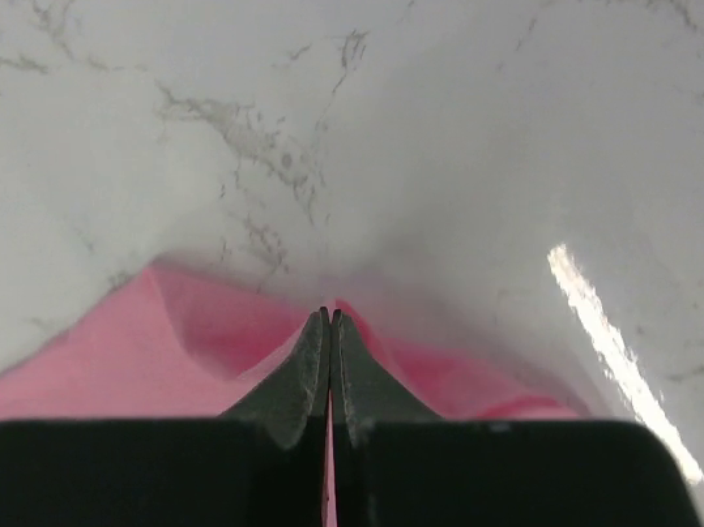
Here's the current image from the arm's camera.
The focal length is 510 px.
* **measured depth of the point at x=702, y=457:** 15.9 cm.
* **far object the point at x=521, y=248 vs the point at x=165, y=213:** The point at x=165, y=213.
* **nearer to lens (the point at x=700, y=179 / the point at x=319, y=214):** The point at x=700, y=179.
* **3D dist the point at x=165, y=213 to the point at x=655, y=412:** 18.3 cm.
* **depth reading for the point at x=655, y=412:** 16.0 cm.
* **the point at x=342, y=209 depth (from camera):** 17.6 cm.
